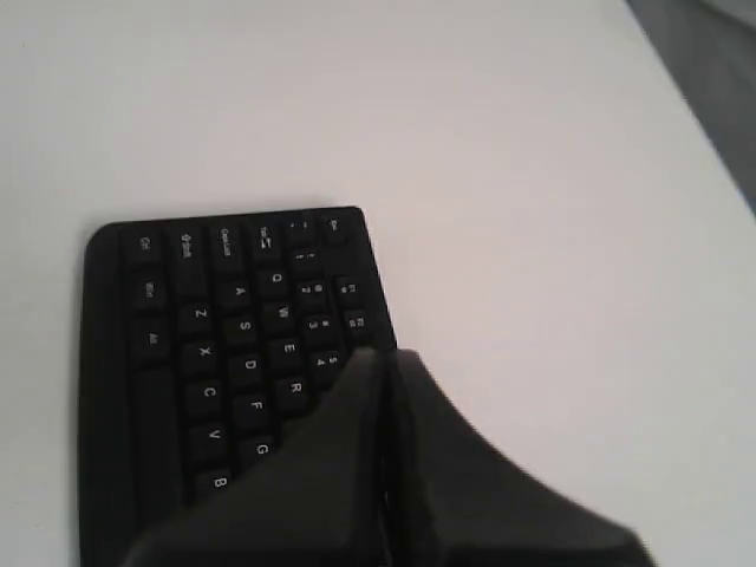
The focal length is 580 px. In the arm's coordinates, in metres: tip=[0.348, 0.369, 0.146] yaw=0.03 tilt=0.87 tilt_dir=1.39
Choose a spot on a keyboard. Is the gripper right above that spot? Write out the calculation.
Keyboard: at (202, 308)
Going straight down, the gripper lands at: (282, 504)
Error right in the image ≈ -0.048 m
Error up in the image ≈ 0.082 m
Image right, in the arm's axes = (cos(yaw), sin(yaw)) = (cos(0.03), sin(0.03)) = (1.000, 0.030)
Image up, in the arm's axes = (-sin(yaw), cos(yaw)) = (-0.030, 1.000)
Move = error right * image right + error up * image up = -0.048 * (1.000, 0.030) + 0.082 * (-0.030, 1.000) = (-0.050, 0.081) m
Target = tip + move = (0.348, 0.369) + (-0.050, 0.081) = (0.298, 0.450) m
Distance to move = sqrt((-0.050)^2 + 0.081^2) = 0.095 m
Lined up (within 0.02 m)? 0.095 >= 0.02, so no
